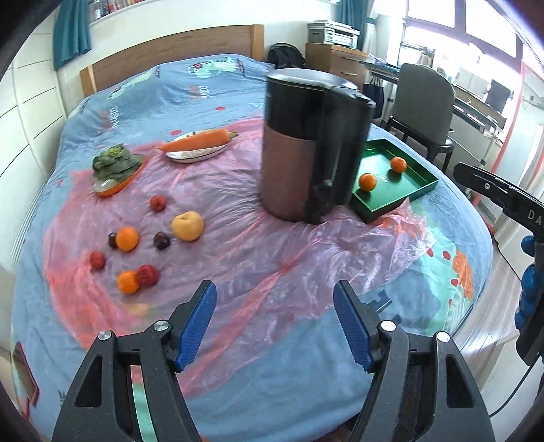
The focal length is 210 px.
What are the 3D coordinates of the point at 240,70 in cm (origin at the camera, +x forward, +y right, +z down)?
(105.4, -21.0, -102.8)

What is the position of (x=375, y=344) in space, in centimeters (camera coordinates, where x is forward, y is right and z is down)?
(6.4, 3.9, 4.4)

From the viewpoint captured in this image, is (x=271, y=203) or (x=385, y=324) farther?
(x=271, y=203)

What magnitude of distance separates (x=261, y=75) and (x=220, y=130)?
0.997 metres

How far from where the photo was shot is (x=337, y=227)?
33.8 cm

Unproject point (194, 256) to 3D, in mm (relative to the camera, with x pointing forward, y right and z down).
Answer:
(309, -122, 41)

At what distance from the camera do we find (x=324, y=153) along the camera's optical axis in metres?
0.257

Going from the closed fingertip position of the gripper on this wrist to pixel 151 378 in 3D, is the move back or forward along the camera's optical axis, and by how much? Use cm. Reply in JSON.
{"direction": "back", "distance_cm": 8.6}

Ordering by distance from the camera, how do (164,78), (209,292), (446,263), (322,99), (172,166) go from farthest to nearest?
(164,78) > (172,166) > (446,263) > (322,99) > (209,292)

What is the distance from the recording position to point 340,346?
0.228 metres

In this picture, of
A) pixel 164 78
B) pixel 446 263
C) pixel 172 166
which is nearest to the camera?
pixel 446 263

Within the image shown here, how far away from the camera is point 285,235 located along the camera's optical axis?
0.328m

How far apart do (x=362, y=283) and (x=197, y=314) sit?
0.845 feet

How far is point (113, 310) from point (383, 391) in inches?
13.75

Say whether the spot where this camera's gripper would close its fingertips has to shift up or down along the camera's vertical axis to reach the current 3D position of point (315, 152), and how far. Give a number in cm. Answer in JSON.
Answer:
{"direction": "up", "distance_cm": 13.9}

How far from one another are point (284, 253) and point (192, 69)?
129.9 centimetres

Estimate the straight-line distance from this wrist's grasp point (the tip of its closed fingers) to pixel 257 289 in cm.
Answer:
15.3

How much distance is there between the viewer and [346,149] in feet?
0.682

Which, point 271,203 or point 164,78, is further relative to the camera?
point 164,78

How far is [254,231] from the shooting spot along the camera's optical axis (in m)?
0.338

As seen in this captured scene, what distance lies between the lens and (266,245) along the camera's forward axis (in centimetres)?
31.8

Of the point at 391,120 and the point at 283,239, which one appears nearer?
the point at 283,239

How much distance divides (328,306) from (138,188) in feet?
1.483

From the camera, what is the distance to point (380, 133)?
0.635 meters

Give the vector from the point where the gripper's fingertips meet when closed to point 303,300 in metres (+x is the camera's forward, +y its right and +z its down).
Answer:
(0.133, 0.040, 0.059)

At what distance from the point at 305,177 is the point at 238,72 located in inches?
48.23

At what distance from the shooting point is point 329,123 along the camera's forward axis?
21.9 centimetres
